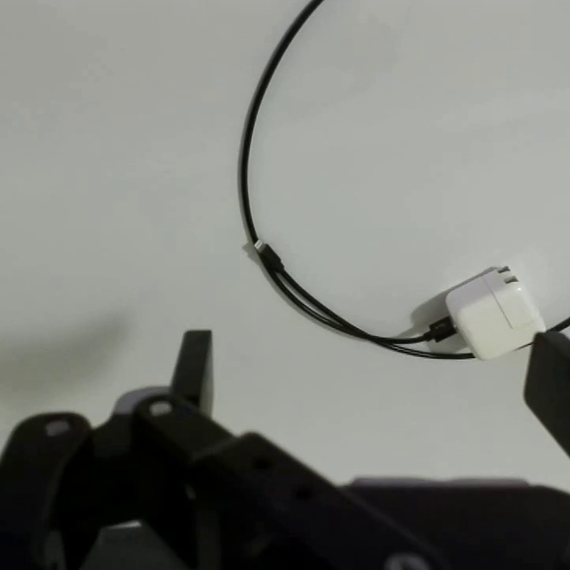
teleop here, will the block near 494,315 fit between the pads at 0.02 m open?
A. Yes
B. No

B. No

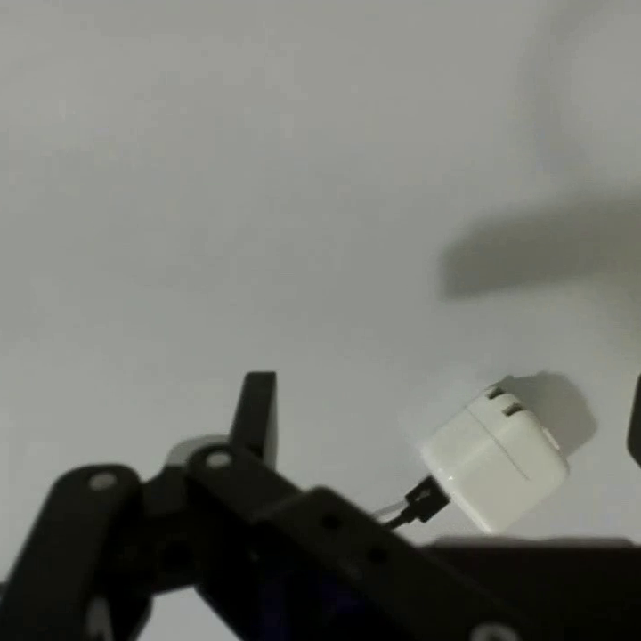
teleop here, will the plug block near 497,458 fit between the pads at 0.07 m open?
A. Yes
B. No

A. Yes

